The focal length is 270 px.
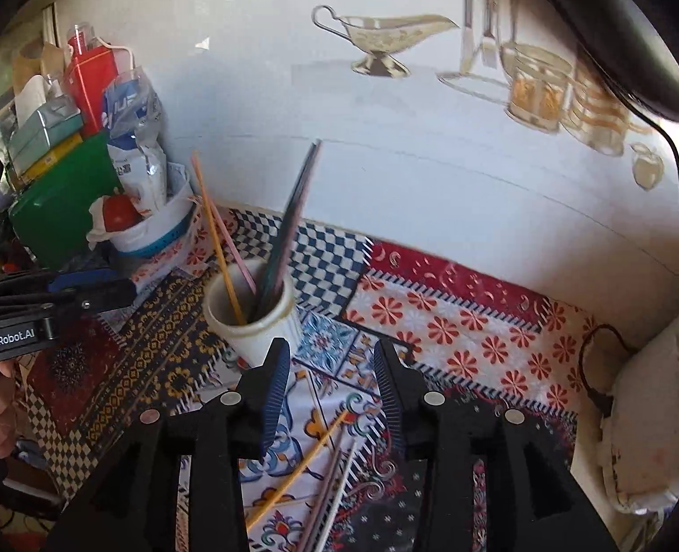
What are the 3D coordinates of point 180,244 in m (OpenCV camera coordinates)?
(-0.254, -0.051, 0.385)

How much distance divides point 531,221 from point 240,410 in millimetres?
302

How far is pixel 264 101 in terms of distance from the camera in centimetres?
27.4

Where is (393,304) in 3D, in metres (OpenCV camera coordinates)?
(0.067, 0.036, 0.337)

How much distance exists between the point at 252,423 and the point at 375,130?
273mm

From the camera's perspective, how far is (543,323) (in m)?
0.276

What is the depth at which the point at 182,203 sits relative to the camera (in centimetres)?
39.1

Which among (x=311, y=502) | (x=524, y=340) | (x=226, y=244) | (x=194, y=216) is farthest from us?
(x=226, y=244)

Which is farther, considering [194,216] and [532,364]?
[194,216]

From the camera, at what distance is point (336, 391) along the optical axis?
0.275 metres

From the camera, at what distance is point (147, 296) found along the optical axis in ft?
1.216

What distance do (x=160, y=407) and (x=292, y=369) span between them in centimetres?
17.9

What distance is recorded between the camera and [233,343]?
24.5cm

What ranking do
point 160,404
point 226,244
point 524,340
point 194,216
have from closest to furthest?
1. point 160,404
2. point 524,340
3. point 194,216
4. point 226,244

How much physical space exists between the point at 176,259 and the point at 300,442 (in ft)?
1.026

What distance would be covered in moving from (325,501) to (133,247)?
0.445 meters

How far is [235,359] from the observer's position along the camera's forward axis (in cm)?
30.2

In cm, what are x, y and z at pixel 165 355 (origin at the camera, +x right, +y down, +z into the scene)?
(-23.2, 10.7, 30.3)

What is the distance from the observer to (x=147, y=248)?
372mm

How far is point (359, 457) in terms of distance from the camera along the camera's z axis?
0.745ft

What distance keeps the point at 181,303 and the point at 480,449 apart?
16.03 inches

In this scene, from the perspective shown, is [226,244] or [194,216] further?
[226,244]
